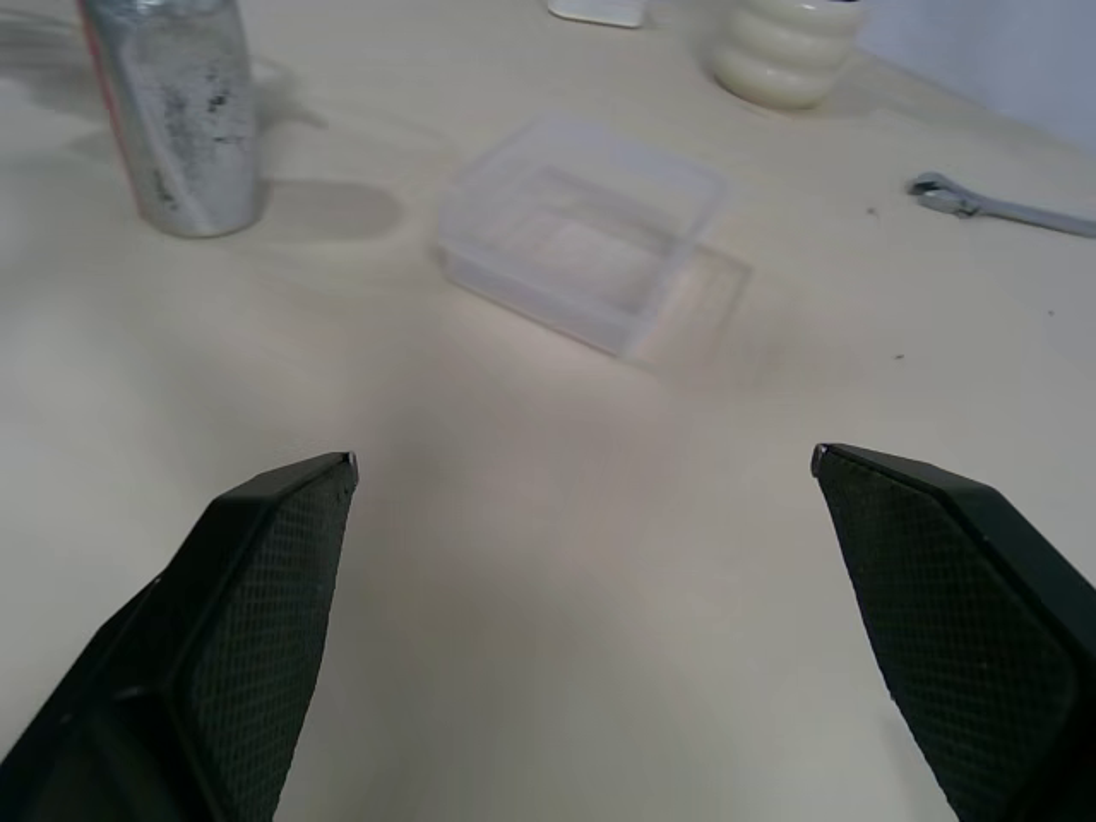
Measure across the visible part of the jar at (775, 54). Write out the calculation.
Real size ≈ 9.8 cm
Edge pixels: (714, 54), (848, 54)
Size in the image = 848 - 714 = 134 px
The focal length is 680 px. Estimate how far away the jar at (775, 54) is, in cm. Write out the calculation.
Depth = focal length * real size / size in the image = 680 * 9.8 / 134 = 49.7 cm
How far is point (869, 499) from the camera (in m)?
0.088
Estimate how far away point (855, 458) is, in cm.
9.3
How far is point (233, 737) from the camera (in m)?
0.062
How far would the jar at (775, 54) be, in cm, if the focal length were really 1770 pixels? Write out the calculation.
Depth = focal length * real size / size in the image = 1770 * 9.8 / 134 = 129.4 cm
